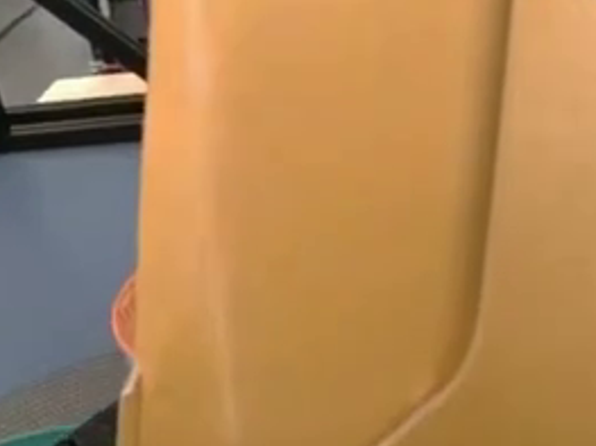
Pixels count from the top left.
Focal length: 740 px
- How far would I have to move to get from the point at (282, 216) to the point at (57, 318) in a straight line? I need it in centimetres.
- roughly 45.5 centimetres
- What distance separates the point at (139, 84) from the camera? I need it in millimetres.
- roughly 777 millimetres
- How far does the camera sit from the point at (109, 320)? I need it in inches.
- roughly 18.3 inches
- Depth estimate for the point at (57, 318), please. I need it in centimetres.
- roughly 47.2 centimetres
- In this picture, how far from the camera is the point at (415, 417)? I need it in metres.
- roughly 0.052 metres
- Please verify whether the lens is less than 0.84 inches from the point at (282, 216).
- no
